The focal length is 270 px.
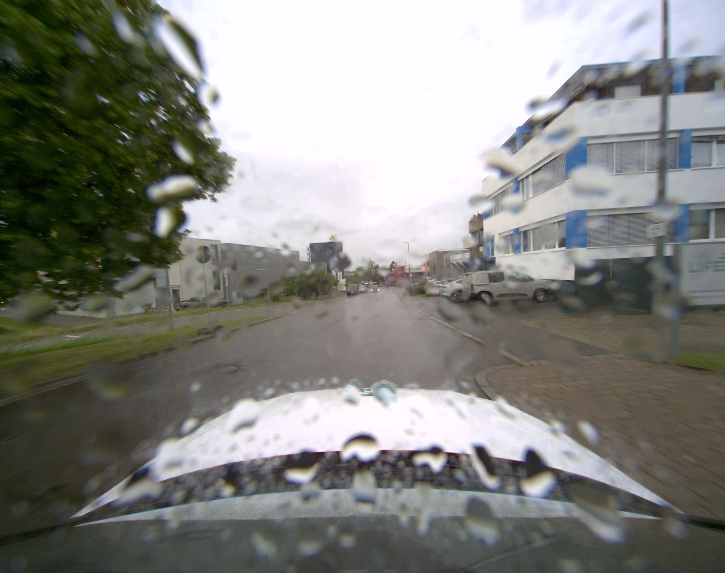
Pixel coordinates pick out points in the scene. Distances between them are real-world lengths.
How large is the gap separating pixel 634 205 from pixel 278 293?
26.1m

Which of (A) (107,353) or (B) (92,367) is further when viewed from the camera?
(A) (107,353)

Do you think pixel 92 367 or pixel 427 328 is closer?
pixel 92 367

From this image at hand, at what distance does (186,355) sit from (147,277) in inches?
97.1

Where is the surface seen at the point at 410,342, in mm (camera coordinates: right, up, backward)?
(1136, -1478, -7130)

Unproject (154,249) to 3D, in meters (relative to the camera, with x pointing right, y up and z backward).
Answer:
(-5.39, 0.89, -6.85)

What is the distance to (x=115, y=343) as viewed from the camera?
26.4 feet

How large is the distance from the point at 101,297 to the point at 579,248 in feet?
56.8

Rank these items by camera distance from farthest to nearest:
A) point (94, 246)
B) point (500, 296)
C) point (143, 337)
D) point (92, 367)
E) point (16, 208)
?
1. point (500, 296)
2. point (143, 337)
3. point (94, 246)
4. point (92, 367)
5. point (16, 208)

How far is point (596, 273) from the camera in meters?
11.3

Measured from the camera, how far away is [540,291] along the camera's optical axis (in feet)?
44.4

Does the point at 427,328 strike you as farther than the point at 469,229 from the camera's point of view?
No

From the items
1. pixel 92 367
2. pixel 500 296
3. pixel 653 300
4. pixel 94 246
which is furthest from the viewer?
pixel 500 296

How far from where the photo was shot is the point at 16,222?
417 cm

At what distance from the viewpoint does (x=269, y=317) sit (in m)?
13.2

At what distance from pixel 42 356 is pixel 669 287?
1348cm

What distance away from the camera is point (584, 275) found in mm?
12018

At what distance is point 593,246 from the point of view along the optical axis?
12371 mm

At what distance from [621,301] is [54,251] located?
52.0 ft

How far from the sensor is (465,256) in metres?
46.0

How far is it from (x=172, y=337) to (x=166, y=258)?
268 centimetres

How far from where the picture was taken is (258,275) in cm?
4311

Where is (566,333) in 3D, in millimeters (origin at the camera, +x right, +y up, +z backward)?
(4983, -1212, -6790)
